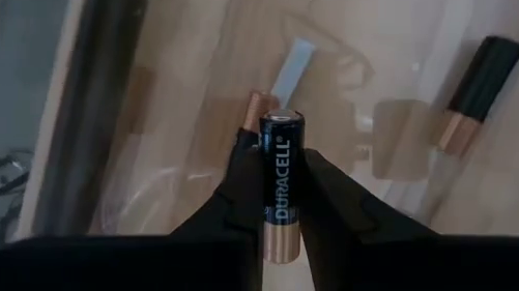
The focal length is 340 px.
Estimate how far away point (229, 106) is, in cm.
15.5
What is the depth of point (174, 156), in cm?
16.2
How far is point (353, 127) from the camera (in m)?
0.147
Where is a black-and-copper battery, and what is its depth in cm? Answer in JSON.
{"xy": [283, 121], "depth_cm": 9.3}
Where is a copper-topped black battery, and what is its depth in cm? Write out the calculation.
Pixel: (499, 52)
Opposite edges: (444, 150), (507, 39)
Apparent size = √((507 − 444)² + (150 − 39)²) = 128 px
Actual size ≈ 4.9 cm
Depth = focal length × actual size / apparent size = 340 × 4.9 / 128 = 13.0 cm
